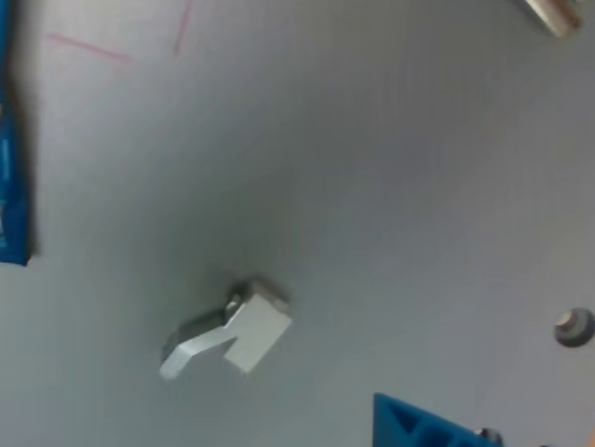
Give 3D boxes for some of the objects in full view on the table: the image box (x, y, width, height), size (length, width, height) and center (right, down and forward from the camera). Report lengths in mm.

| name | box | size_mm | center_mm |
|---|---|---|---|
| small metal latch | [160, 282, 131, 98] | [56, 30, 23] | [-31, 47, 404] |

